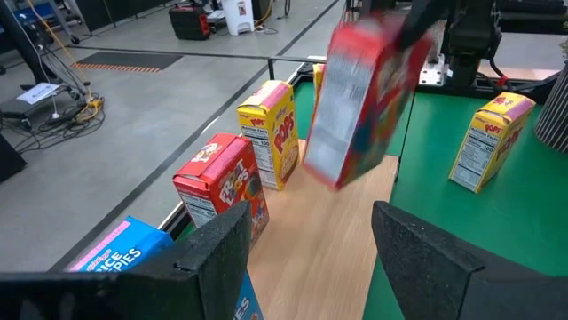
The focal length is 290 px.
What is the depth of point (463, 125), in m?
0.540
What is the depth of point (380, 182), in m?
0.387
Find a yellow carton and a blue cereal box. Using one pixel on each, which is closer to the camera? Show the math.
Yellow carton: pixel (500, 119), depth: about 34.2 cm
Blue cereal box: pixel (135, 240), depth: about 19.7 cm
Depths: 19.7 < 34.2
Closer to the camera: blue cereal box
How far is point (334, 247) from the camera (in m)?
0.320
